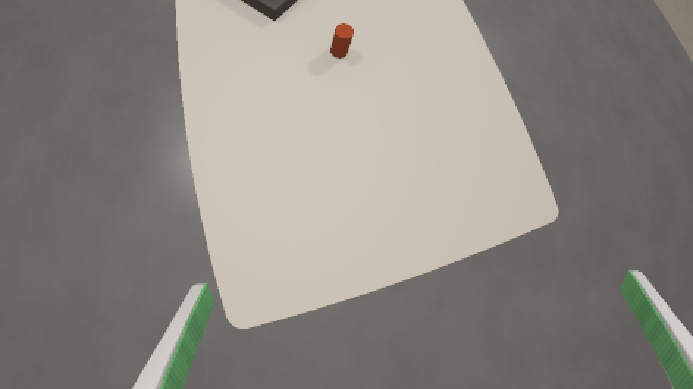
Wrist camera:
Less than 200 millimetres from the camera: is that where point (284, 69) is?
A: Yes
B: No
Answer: B
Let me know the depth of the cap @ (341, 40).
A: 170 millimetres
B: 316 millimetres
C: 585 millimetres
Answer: B
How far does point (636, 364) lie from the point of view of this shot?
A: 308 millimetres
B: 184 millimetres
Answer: A
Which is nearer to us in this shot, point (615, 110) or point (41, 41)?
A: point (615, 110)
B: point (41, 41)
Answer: B
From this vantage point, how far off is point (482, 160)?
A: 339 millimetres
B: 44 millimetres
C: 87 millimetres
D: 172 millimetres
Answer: A
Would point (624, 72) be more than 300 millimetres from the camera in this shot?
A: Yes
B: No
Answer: A
